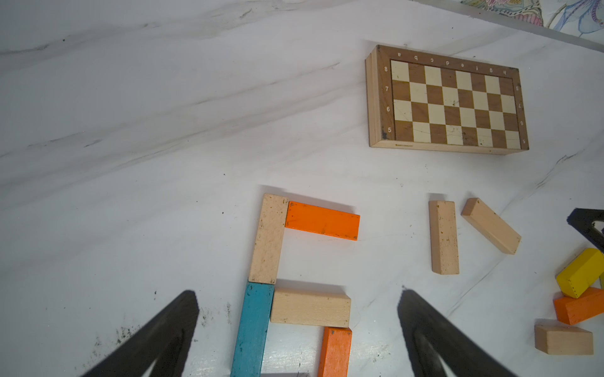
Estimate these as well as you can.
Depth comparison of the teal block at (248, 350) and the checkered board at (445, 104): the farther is the checkered board.
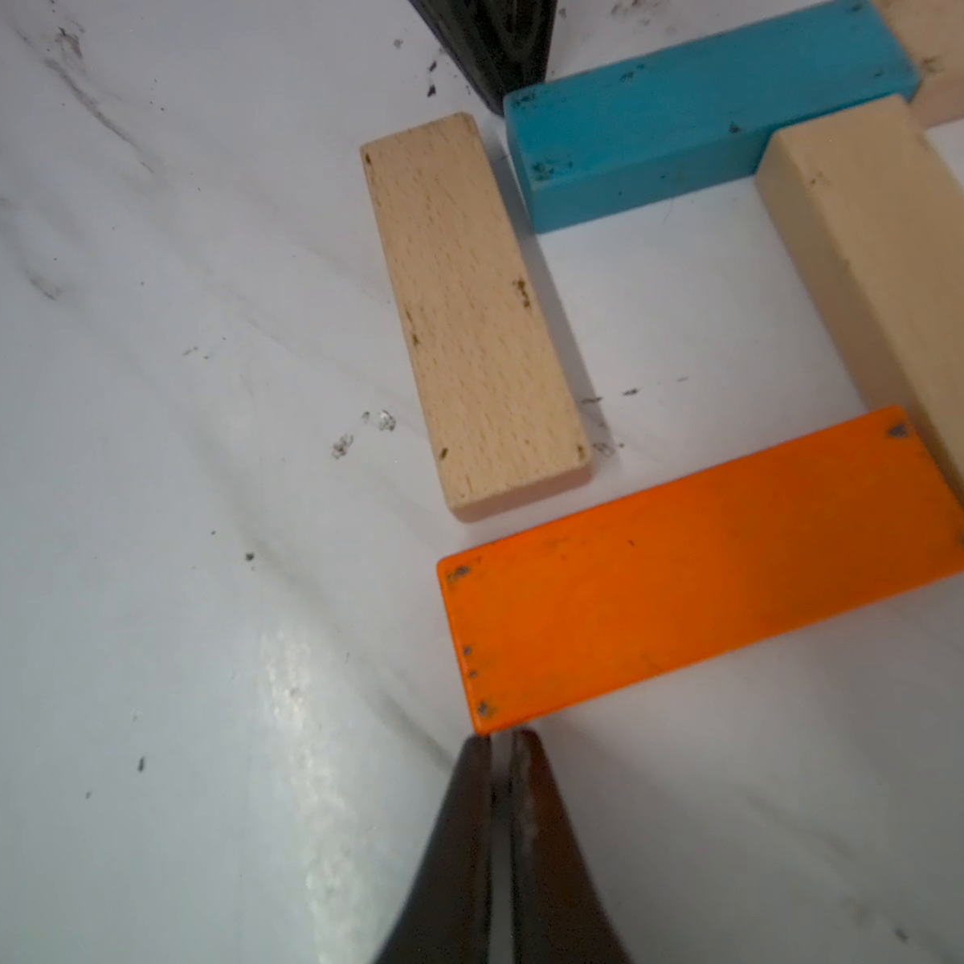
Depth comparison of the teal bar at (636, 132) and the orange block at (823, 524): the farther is the teal bar.
